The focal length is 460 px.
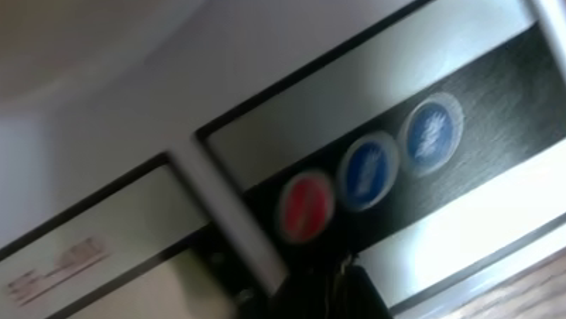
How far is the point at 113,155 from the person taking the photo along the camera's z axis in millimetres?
91

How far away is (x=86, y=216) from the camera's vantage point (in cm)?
9.6

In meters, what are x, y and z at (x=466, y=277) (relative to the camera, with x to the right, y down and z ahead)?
(0.039, 0.025, 0.096)

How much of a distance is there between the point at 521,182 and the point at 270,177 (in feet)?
0.17

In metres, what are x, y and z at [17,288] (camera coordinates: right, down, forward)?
(-0.054, 0.026, 0.101)

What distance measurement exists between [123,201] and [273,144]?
32 mm

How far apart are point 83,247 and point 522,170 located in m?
0.09

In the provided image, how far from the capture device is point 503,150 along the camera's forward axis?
87 mm

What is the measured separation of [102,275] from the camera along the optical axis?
9.9cm

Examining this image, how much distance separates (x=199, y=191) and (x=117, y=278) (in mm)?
26

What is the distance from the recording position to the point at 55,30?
98mm

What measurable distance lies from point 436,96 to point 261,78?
1.30 inches

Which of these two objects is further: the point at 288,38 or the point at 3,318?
the point at 3,318

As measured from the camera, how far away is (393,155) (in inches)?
3.46

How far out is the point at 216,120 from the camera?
88mm

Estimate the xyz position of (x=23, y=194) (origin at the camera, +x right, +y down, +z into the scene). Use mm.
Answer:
(-50, 6, 95)

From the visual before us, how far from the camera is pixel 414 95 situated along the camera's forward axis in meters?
0.08

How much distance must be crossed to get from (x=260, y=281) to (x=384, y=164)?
0.116 ft

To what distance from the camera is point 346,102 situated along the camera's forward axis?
0.279ft
